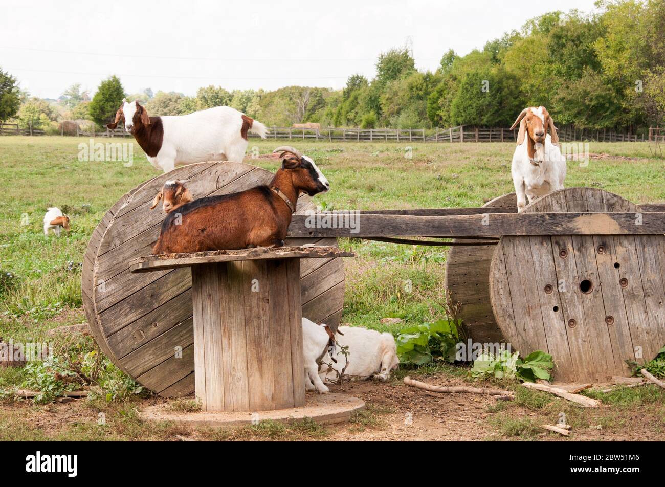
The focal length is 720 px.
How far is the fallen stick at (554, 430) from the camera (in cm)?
564.8
